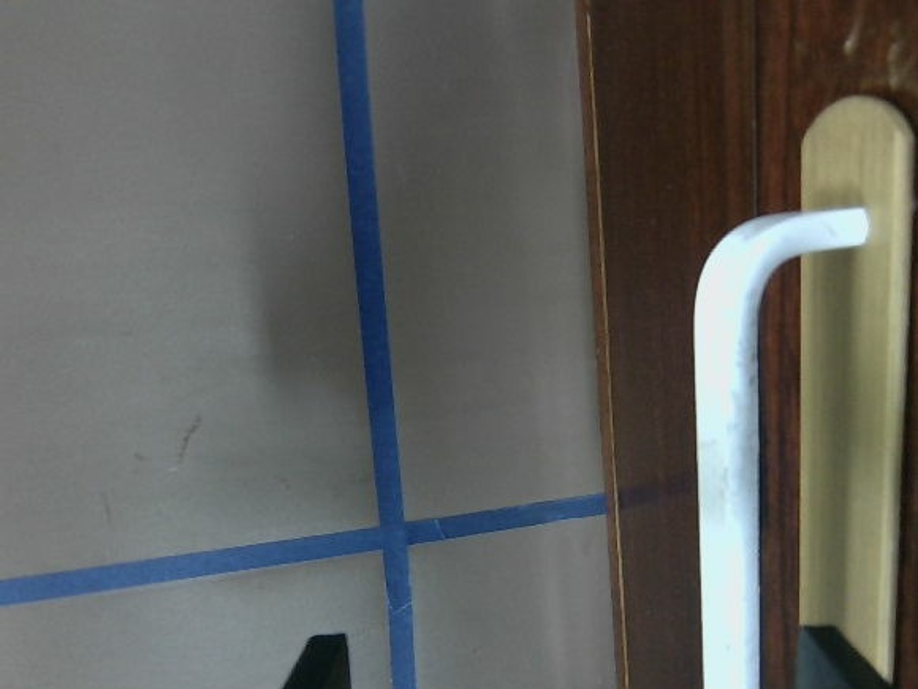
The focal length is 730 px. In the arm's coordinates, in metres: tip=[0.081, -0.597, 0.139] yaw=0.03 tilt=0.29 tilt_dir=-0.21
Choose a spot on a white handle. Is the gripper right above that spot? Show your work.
White handle: at (725, 474)
Spot straight below the gripper: (446, 466)
Error right in the picture ≈ 0.028 m
Error up in the picture ≈ 0.040 m
Picture right, in the arm's axes = (cos(yaw), sin(yaw)) = (cos(0.03), sin(0.03)) = (1.000, 0.030)
Picture up, in the arm's axes = (-sin(yaw), cos(yaw)) = (-0.030, 1.000)
Move = error right × picture right + error up × picture up = 0.028 × (1.000, 0.030) + 0.040 × (-0.030, 1.000) = (0.027, 0.041) m
Target = tip + move = (0.081, -0.597) + (0.027, 0.041) = (0.108, -0.556) m
Distance to move = √(0.027² + 0.041²) = 0.049 m
Lined up (within 0.02 m)? 0.049 ≥ 0.02, so no
